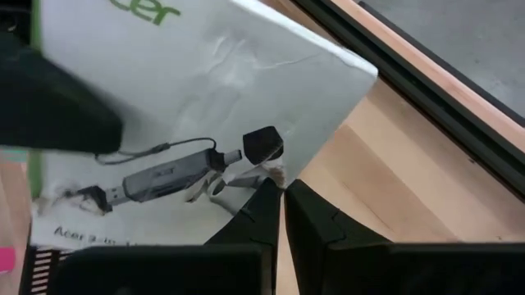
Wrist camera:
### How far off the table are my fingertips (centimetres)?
15.1

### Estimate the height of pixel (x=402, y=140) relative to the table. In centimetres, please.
0.0

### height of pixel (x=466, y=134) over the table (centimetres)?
1.5

